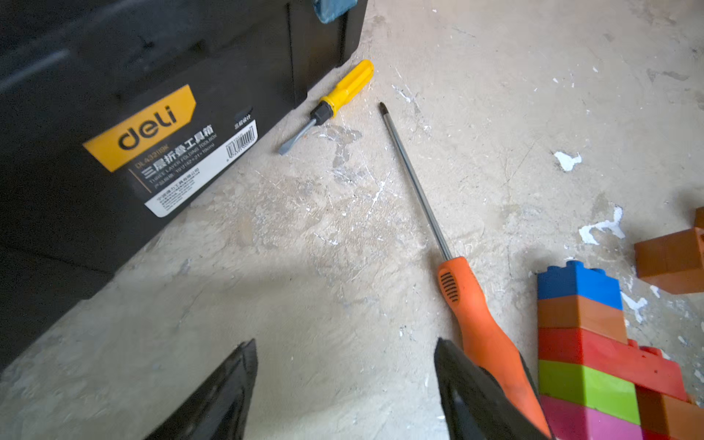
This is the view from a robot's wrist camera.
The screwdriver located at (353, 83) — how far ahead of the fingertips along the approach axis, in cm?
Estimated 19 centimeters.
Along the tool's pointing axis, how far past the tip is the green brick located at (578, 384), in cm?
2 centimeters more.
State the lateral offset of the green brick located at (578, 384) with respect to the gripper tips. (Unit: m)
0.13 meters right or so.
